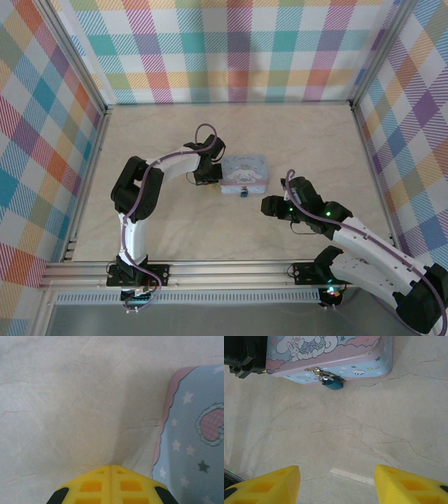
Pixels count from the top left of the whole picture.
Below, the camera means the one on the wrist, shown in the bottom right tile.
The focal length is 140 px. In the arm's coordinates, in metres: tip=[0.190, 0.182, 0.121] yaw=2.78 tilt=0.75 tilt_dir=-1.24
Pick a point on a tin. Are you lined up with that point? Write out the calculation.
Tin: at (329, 357)
Spot straight below the gripper: (378, 452)
Gap right in the image ≈ -0.028 m
Gap up in the image ≈ 0.108 m
Image right, in the arm's axes = (cos(yaw), sin(yaw)) = (cos(2.78), sin(2.78)) = (-0.935, 0.354)
Image up, in the arm's axes = (-sin(yaw), cos(yaw)) = (-0.354, -0.935)
Move = gap right × image right + gap up × image up = -0.028 × (-0.935, 0.354) + 0.108 × (-0.354, -0.935) = (-0.012, -0.111) m
New position = tip + move = (0.190, 0.182) + (-0.012, -0.111) = (0.178, 0.071) m
Distance to move = √((-0.012)² + (-0.111)²) = 0.112 m
Lined up (within 0.02 m)? 0.112 ≥ 0.02, so no
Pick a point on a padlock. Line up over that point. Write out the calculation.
Padlock: at (333, 382)
Spot straight below the gripper: (378, 452)
Gap right in the image ≈ -0.053 m
Gap up in the image ≈ 0.101 m
Image right, in the arm's axes = (cos(yaw), sin(yaw)) = (cos(2.78), sin(2.78)) = (-0.935, 0.354)
Image up, in the arm's axes = (-sin(yaw), cos(yaw)) = (-0.354, -0.935)
Move = gap right × image right + gap up × image up = -0.053 × (-0.935, 0.354) + 0.101 × (-0.354, -0.935) = (0.014, -0.113) m
New position = tip + move = (0.190, 0.182) + (0.014, -0.113) = (0.204, 0.069) m
Distance to move = √(0.014² + (-0.113)²) = 0.114 m
Lined up already (within 0.02 m)? 0.114 ≥ 0.02, so no
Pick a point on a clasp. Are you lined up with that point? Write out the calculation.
Clasp: at (314, 370)
Spot straight below the gripper: (378, 452)
Gap right in the image ≈ -0.060 m
Gap up in the image ≈ 0.107 m
Image right, in the arm's axes = (cos(yaw), sin(yaw)) = (cos(2.78), sin(2.78)) = (-0.935, 0.354)
Image up, in the arm's axes = (-sin(yaw), cos(yaw)) = (-0.354, -0.935)
Move = gap right × image right + gap up × image up = -0.060 × (-0.935, 0.354) + 0.107 × (-0.354, -0.935) = (0.018, -0.121) m
New position = tip + move = (0.190, 0.182) + (0.018, -0.121) = (0.208, 0.061) m
Distance to move = √(0.018² + (-0.121)²) = 0.122 m
Lined up (within 0.02 m)? 0.122 ≥ 0.02, so no
